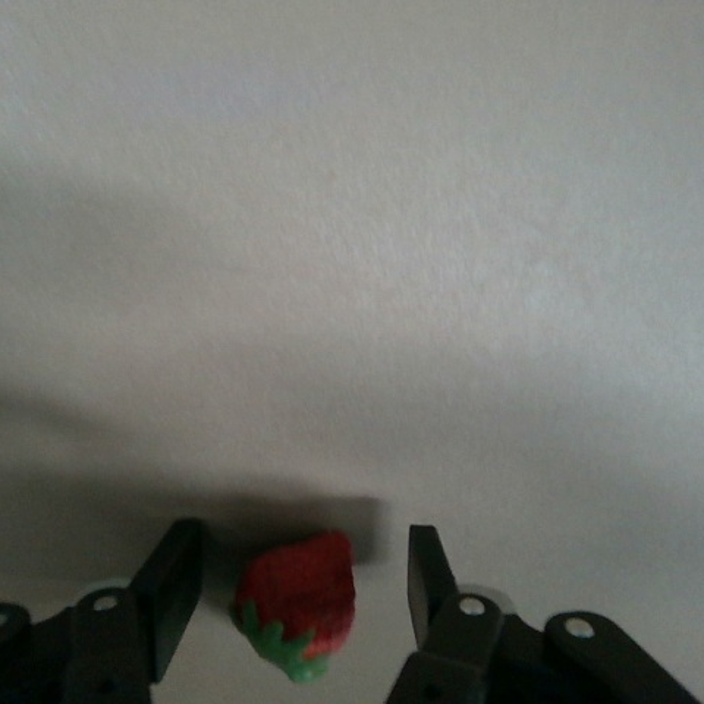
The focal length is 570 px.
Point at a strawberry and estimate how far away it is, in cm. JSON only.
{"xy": [295, 597], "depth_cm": 13.9}
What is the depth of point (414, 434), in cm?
16.1
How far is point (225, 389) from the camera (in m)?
0.146
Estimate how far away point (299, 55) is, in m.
0.135
